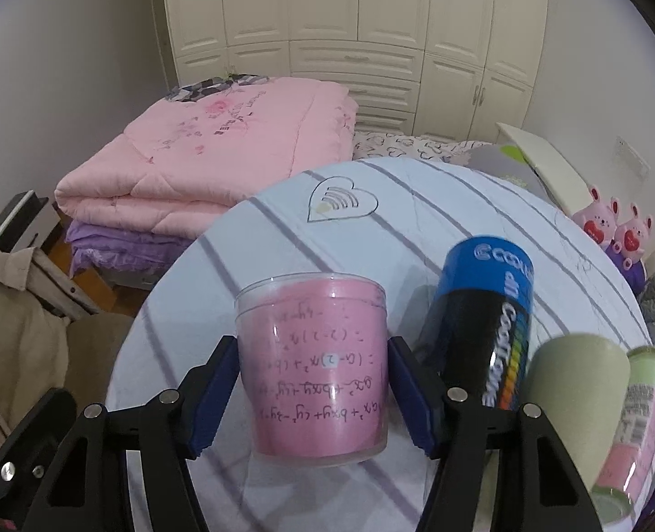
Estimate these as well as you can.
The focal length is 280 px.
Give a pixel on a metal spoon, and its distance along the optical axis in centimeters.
Not visible.
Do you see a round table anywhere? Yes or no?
Yes.
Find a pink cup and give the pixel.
[316, 368]
